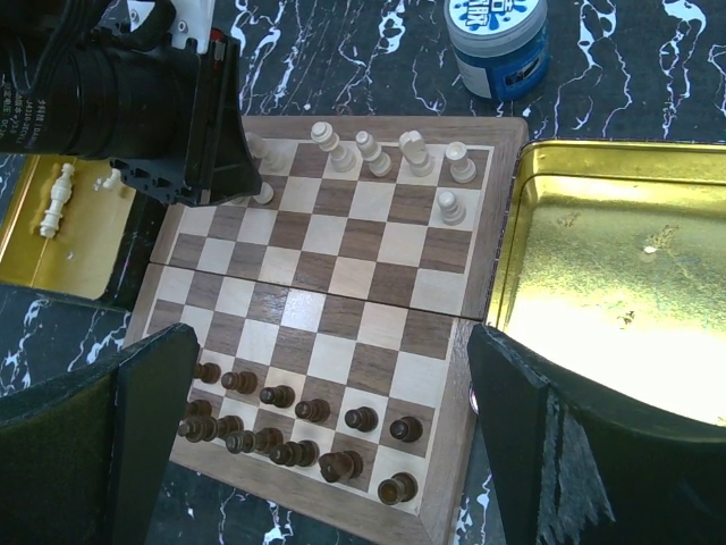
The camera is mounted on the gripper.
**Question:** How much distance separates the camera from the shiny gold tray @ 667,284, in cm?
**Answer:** around 29.4 centimetres

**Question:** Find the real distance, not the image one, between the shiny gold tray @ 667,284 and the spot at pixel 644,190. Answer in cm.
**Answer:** around 6.2 centimetres

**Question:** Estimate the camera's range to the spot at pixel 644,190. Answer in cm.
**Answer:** around 31.3 centimetres

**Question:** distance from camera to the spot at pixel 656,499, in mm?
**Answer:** around 60 millimetres

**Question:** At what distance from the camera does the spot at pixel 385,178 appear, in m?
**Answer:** around 0.359 metres

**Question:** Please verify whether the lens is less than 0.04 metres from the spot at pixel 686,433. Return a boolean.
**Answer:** false

